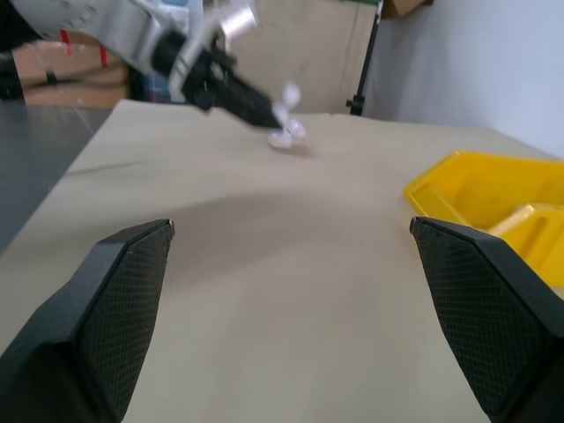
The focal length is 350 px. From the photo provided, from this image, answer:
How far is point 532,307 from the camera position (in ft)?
0.196

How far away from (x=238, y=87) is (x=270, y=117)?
4.4cm

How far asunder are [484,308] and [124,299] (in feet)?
0.238

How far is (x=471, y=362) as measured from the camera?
7.4 cm

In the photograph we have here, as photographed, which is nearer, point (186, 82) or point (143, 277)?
point (143, 277)

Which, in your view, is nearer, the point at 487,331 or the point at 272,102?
the point at 487,331

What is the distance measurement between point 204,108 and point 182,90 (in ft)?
0.087

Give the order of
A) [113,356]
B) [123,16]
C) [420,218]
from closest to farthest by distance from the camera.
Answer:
[113,356]
[420,218]
[123,16]

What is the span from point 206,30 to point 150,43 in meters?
0.055

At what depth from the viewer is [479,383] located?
0.233 feet

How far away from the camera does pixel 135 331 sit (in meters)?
0.075

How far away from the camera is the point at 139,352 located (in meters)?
0.076

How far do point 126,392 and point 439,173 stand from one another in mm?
366

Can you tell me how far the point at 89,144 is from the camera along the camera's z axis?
19.49 inches

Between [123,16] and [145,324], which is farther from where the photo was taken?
[123,16]

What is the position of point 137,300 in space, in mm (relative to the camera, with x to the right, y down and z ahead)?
(-30, 19, 76)

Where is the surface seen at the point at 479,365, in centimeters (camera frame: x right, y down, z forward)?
(4.2, 3.1, 7.1)

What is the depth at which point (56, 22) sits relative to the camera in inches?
11.70

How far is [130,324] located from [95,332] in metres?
0.012

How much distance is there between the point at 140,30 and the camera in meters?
0.317

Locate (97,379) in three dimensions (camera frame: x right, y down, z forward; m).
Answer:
(-0.031, 0.029, 0.060)

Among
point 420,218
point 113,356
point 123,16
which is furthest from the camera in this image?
point 123,16

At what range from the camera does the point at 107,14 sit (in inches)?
11.85
